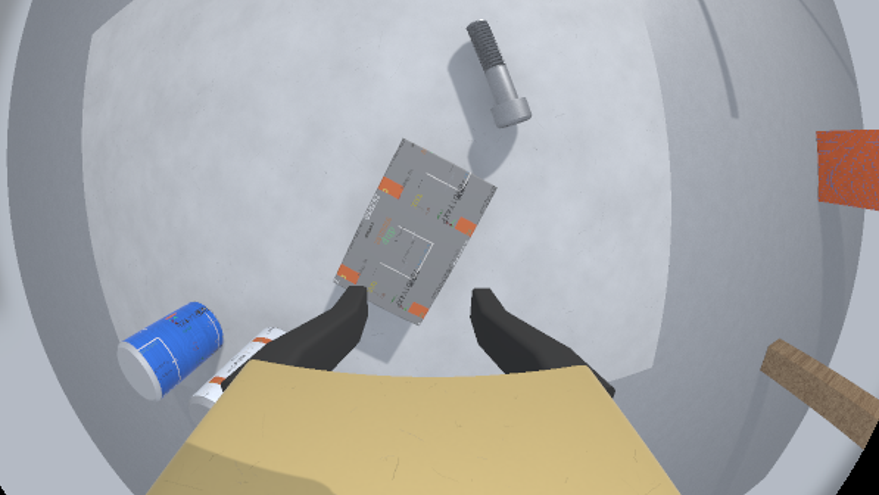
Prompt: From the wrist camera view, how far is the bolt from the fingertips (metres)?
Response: 0.181 m

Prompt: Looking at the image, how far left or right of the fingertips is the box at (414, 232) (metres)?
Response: left by 0.004 m

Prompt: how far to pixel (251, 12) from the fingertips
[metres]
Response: 0.327 m

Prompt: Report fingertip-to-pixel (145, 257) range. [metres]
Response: 0.387 m

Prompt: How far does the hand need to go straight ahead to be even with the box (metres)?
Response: 0.089 m

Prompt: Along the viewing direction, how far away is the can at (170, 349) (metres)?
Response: 0.207 m

